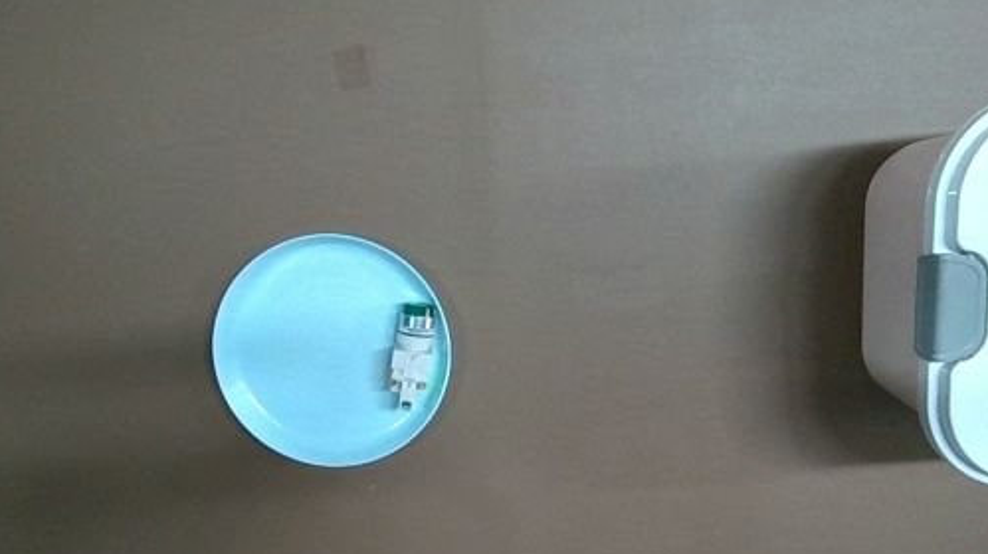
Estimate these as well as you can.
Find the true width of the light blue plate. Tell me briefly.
Close to 18.6 cm.
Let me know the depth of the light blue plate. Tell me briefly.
Looks like 60.3 cm.
